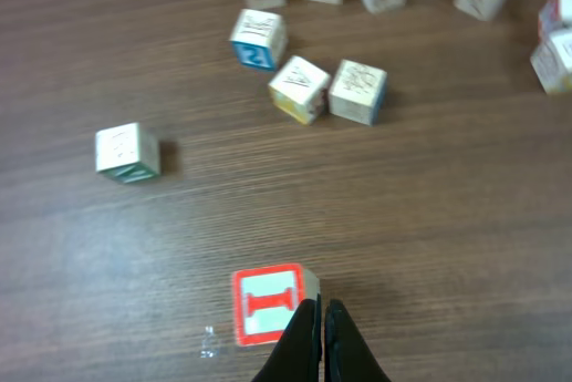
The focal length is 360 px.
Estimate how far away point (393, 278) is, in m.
0.23
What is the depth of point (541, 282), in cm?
22.6
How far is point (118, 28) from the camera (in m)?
0.32
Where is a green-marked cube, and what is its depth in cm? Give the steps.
Position in the image: (127, 146)
Edge pixels: (126, 124), (129, 182)
Size in the image = √((129 − 126)² + (182 − 124)²) = 58 px
True size ≈ 4.2 cm
Depth = focal length × true size ÷ size in the image = 360 × 4.2 ÷ 58 = 26.1 cm
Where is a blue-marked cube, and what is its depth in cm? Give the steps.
Position in the image: (260, 40)
Edge pixels: (253, 66), (264, 12)
Size in the image = √((264 − 253)² + (66 − 12)²) = 55 px
True size ≈ 4.1 cm
Depth = focal length × true size ÷ size in the image = 360 × 4.1 ÷ 55 = 26.8 cm
